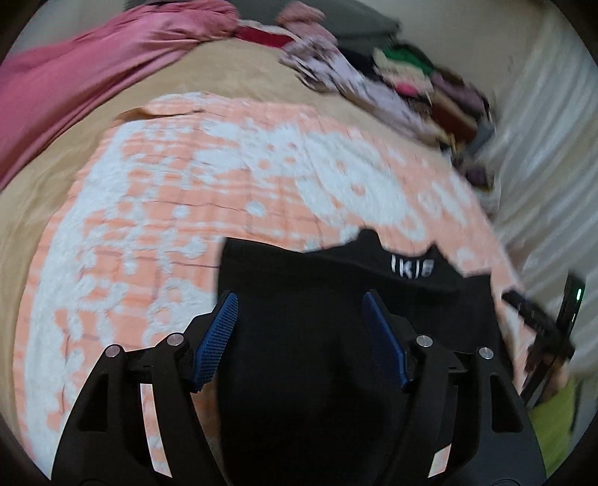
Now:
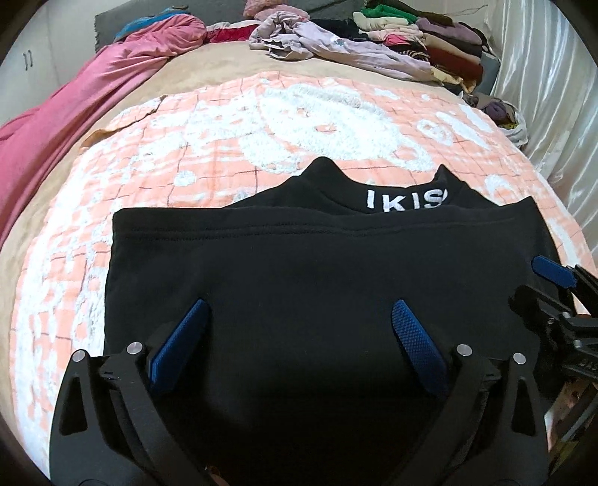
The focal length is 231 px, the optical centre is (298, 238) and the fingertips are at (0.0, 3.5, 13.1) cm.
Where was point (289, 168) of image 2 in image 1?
[338, 224]
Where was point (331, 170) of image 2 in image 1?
[375, 240]
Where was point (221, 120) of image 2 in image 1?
[274, 152]
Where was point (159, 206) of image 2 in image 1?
[242, 233]
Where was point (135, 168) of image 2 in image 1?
[195, 175]
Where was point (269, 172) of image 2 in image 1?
[326, 224]
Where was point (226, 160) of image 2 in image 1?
[290, 201]
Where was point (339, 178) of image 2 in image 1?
[378, 245]
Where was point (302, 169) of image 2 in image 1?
[348, 228]
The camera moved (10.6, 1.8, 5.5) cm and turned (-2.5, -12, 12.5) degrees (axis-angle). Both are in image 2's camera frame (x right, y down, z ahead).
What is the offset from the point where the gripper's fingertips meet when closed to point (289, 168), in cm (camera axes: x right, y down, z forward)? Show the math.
Same point in image 1: (338, 224)
Lens distortion: small
Without the rotation = (338, 224) rotated by (2.5, 12, -12.5) degrees = (385, 198)
Shift in x = 385 − 289 = 96 px
Pixels from centre = 385 − 298 = 87 px
Depth = (focal length × move right − pixels from centre × move ahead) ÷ shift = (231 × 10.6 − 87 × 5.5) ÷ 96 = (2448.6 − 478.5) ÷ 96 = 1970.1 ÷ 96 = 20.5 cm
Right of the camera ≈ -0.9 cm
Down from the camera ≈ -6.4 cm
Offset = (right, down, depth) − fingertips = (-0.9, -6.4, 20.5) − (0.0, 3.5, 13.1) = (-0.9, -9.9, 7.4) cm
If I closed now, would that point be between the fingertips? no
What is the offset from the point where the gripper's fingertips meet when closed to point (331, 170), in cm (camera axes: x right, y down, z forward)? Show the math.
Same point in image 1: (375, 240)
Lens distortion: small
Without the rotation = (375, 240) rotated by (2.5, 12, -12.5) degrees = (431, 206)
Shift in x = 431 − 331 = 100 px
Pixels from centre = 431 − 298 = 133 px
Depth = (focal length × move right − pixels from centre × move ahead) ÷ shift = (231 × 10.6 − 133 × 5.5) ÷ 100 = (2448.6 − 731.5) ÷ 100 = 1717.1 ÷ 100 = 17.2 cm
Right of the camera ≈ 2.6 cm
Down from the camera ≈ -5.3 cm
Offset = (right, down, depth) − fingertips = (2.6, -5.3, 17.2) − (0.0, 3.5, 13.1) = (2.6, -8.8, 4.1) cm
If I closed now, would that point be between the fingertips? no
